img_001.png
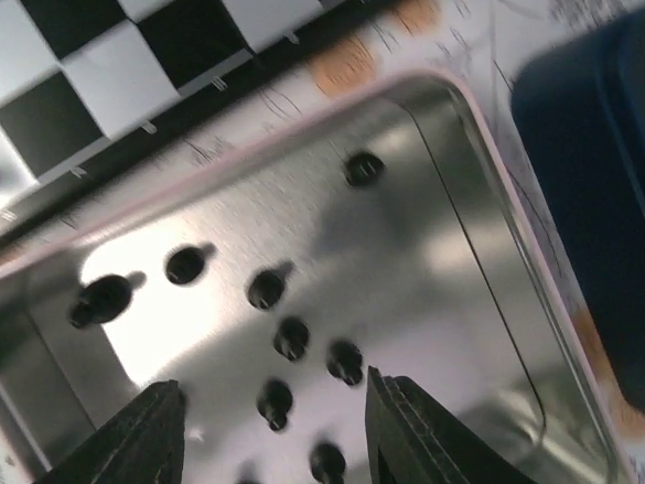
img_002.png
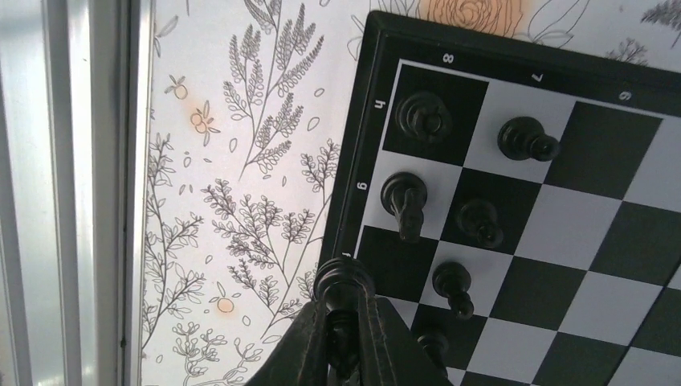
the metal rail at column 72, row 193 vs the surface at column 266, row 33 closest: the surface at column 266, row 33
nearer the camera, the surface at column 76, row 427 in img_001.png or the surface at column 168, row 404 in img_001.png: the surface at column 168, row 404 in img_001.png
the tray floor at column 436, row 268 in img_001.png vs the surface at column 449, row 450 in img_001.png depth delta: 5.8 inches
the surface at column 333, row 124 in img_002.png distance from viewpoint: 5.7 inches
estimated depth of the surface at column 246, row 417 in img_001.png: 8.1 inches
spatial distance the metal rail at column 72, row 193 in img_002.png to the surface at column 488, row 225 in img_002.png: 7.2 inches
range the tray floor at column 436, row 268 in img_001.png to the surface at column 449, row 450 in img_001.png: 6.0 inches
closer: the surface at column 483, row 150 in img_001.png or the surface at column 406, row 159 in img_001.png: the surface at column 483, row 150 in img_001.png
